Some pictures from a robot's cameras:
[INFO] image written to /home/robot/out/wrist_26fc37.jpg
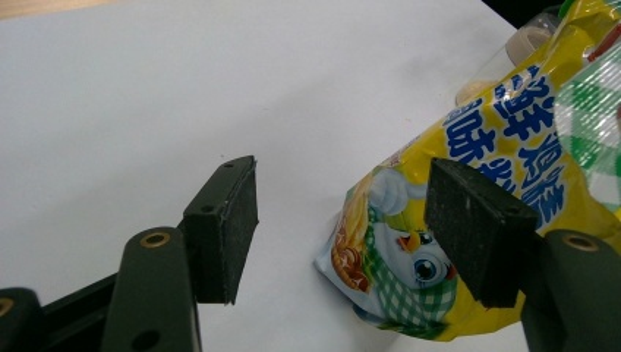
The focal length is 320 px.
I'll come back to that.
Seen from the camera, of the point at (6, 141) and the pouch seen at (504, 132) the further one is the point at (6, 141).
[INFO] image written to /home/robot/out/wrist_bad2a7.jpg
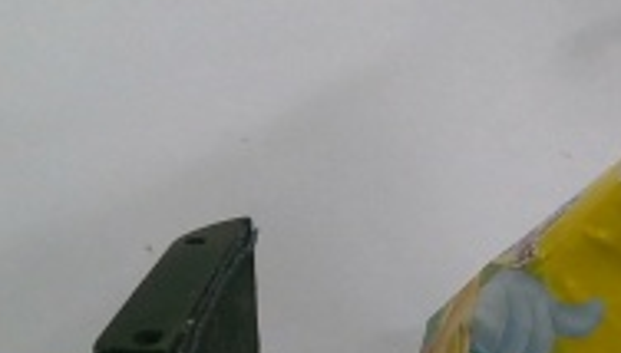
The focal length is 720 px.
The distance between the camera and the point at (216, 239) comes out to 10 cm.
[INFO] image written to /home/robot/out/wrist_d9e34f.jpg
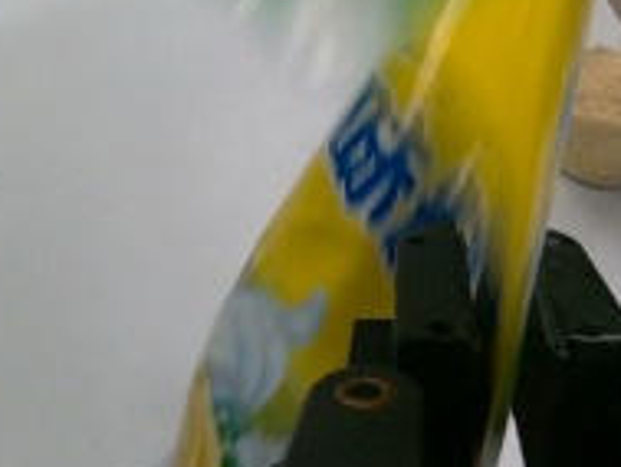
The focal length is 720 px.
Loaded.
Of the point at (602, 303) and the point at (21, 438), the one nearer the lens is the point at (602, 303).
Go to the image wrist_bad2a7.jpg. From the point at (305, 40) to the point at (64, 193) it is 13 cm.
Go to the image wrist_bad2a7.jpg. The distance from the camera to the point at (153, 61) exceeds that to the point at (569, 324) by 15 cm.
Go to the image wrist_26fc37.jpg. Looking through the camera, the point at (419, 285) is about 15 cm away.
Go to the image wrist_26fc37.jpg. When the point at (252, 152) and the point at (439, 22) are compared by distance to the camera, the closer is the point at (252, 152).
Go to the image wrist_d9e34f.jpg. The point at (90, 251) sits 24 cm from the camera.
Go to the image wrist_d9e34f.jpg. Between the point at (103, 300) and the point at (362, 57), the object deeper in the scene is the point at (362, 57).
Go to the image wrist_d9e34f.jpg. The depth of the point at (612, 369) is 7 cm.
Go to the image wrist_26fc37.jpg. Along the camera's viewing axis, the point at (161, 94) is 25 cm out.
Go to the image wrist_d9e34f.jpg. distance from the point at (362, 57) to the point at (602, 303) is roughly 26 cm
